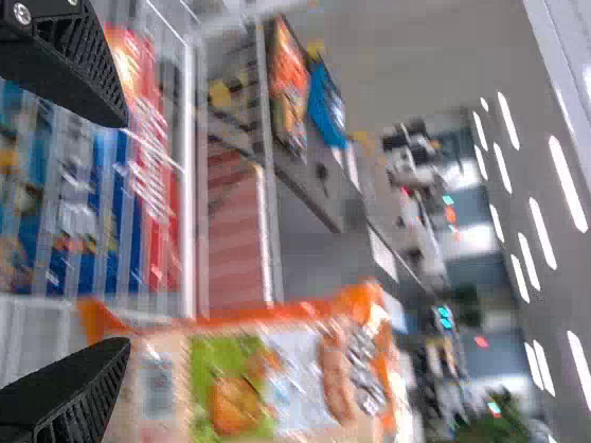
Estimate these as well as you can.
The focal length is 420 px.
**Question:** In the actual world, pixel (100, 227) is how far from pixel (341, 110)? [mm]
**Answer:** 1614

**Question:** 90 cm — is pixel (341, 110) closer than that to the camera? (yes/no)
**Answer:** no

